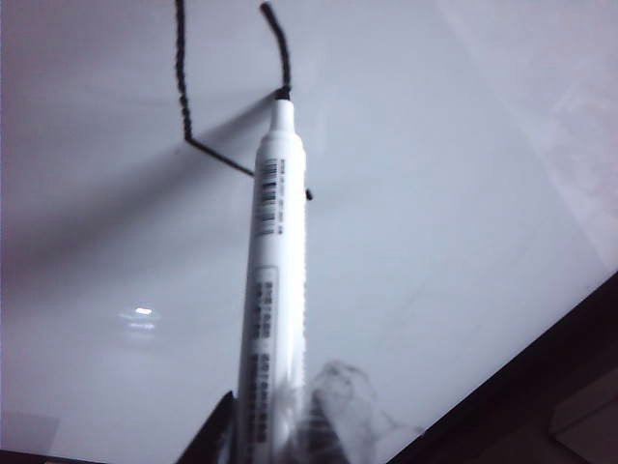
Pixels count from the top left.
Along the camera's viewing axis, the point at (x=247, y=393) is 0.089 m out.
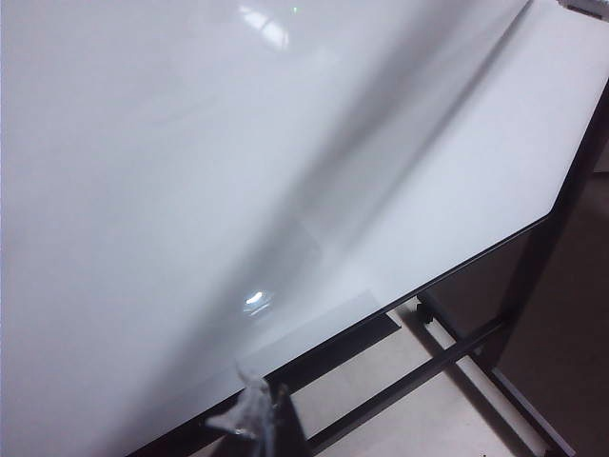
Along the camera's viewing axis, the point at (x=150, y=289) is 0.356 m out.
